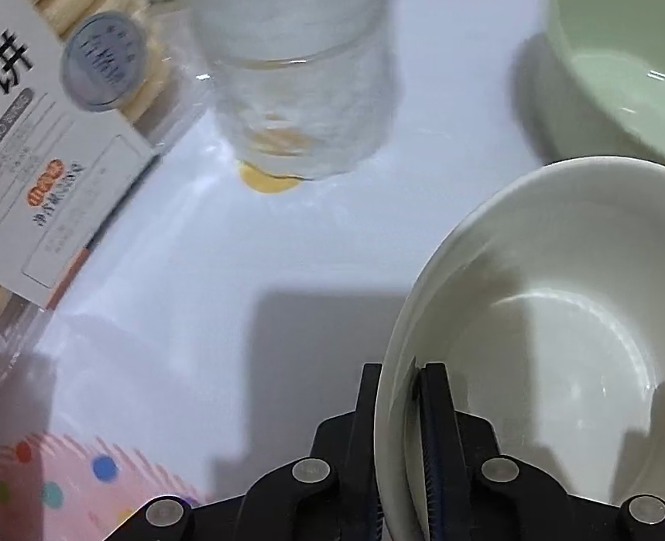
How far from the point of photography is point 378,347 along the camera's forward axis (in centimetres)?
17.0

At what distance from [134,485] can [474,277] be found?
0.148 meters

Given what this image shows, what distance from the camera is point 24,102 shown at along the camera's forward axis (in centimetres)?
13.4

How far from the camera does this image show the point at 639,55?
0.187 meters

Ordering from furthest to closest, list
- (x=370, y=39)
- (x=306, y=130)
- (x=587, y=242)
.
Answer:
(x=306, y=130) → (x=370, y=39) → (x=587, y=242)

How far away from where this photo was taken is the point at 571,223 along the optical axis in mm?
118

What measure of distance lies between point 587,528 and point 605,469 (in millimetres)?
76

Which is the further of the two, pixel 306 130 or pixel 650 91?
pixel 650 91

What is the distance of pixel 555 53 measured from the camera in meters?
0.137

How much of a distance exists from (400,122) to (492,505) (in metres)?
0.163

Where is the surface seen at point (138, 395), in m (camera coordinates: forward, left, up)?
(0.172, 0.077, -0.048)

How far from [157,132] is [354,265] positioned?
0.349 feet

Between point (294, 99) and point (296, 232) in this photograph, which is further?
point (296, 232)

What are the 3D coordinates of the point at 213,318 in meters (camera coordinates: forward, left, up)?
(0.178, 0.046, -0.018)

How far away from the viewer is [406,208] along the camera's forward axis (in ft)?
0.603

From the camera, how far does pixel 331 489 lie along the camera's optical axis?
0.075 metres

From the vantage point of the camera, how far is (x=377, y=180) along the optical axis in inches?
7.40

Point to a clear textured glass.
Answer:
(294, 37)
